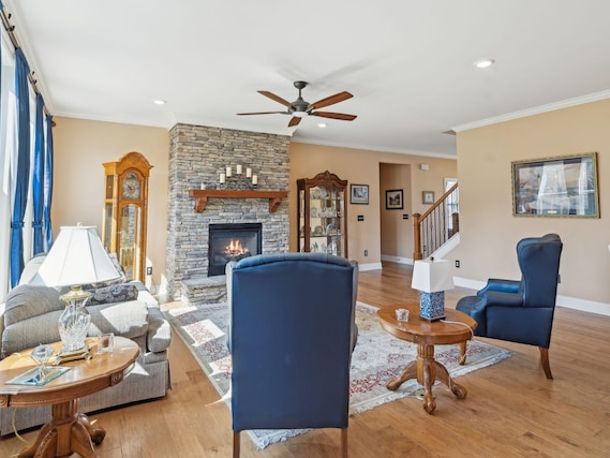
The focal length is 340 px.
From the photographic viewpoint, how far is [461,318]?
7.97 feet

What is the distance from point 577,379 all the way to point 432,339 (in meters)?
1.48

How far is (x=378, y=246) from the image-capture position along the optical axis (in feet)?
26.0

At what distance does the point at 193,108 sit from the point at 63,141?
77.3 inches

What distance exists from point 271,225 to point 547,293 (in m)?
4.20

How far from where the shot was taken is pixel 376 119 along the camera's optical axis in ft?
18.1

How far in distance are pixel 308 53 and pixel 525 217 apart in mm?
4007

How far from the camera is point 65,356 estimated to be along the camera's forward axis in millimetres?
1730

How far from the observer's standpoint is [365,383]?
2.60 meters

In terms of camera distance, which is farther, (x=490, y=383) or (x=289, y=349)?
(x=490, y=383)

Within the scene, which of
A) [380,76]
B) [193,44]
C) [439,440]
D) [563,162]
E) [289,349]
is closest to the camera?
[289,349]

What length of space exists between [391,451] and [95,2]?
3.51m

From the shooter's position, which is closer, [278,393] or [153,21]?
[278,393]

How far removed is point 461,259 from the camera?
19.7 ft

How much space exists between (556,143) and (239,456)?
5372 mm

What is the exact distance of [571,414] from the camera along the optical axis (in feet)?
7.07

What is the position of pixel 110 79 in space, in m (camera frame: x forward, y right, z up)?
(3.89, -2.17, 1.67)

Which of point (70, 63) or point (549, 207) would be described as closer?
point (70, 63)

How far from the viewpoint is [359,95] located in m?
4.40

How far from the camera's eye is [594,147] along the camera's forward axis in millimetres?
4366

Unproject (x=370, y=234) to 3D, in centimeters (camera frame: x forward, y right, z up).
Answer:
(782, 149, -12)

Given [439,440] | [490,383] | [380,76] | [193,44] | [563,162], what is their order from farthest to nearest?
[563,162] > [380,76] > [193,44] > [490,383] > [439,440]

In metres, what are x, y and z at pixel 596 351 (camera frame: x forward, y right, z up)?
(3.15, 2.70, -1.13)
